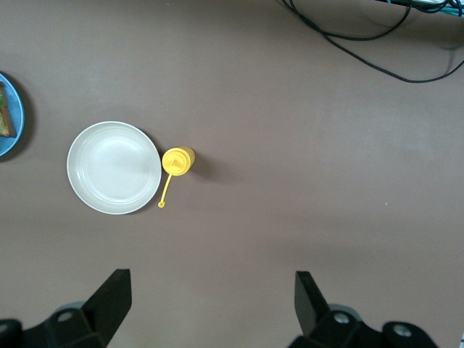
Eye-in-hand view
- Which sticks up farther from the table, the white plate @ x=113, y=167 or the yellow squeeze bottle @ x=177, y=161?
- It's the yellow squeeze bottle.
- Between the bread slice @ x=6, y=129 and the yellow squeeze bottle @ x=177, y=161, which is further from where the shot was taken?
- The more distant is the bread slice.
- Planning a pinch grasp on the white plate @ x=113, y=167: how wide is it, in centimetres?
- It's about 19.8 cm across.
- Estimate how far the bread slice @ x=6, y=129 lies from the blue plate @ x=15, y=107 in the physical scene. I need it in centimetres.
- That's roughly 4.9 cm.
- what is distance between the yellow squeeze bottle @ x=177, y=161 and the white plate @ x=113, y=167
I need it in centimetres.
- Around 22.2 cm, point to point.
